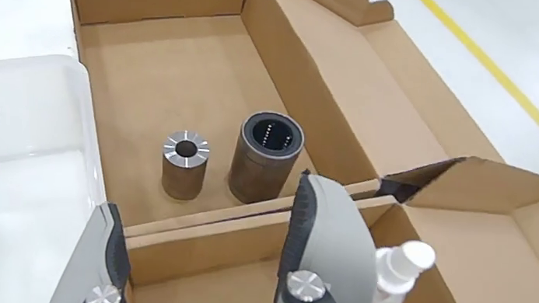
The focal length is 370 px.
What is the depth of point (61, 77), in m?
0.28
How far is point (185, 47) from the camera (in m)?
0.44
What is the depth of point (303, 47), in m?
0.37
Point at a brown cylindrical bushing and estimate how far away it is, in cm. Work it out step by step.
Pixel: (263, 181)
Edge pixels: (234, 150), (292, 166)
Apparent span = √((292 − 234)² + (166 − 150)²) = 60 px
Physical span ≈ 4.9 cm
Distance from the camera = focal length × physical span ÷ apparent span = 370 × 4.9 ÷ 60 = 30.2 cm
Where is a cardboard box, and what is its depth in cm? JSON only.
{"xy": [201, 47], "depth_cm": 44.5}
